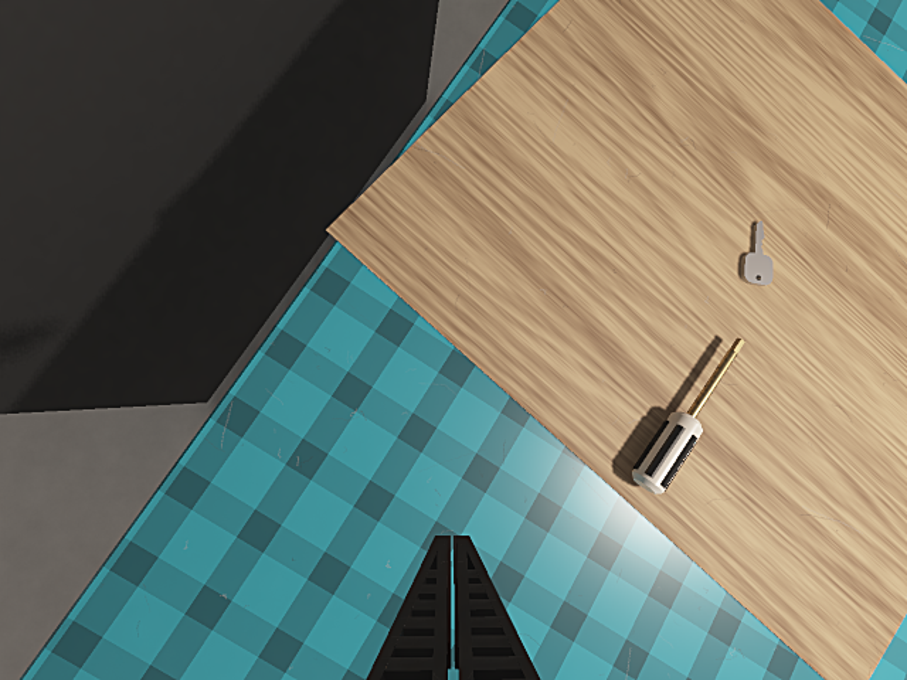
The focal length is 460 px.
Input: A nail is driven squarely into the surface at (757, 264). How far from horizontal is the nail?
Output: Roughly 90 deg.
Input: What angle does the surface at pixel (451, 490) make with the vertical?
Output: Roughly 90 deg.
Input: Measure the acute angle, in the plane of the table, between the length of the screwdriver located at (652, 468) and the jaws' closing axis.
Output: Roughly 51 deg.
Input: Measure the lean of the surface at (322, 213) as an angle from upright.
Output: Roughly 0 deg.
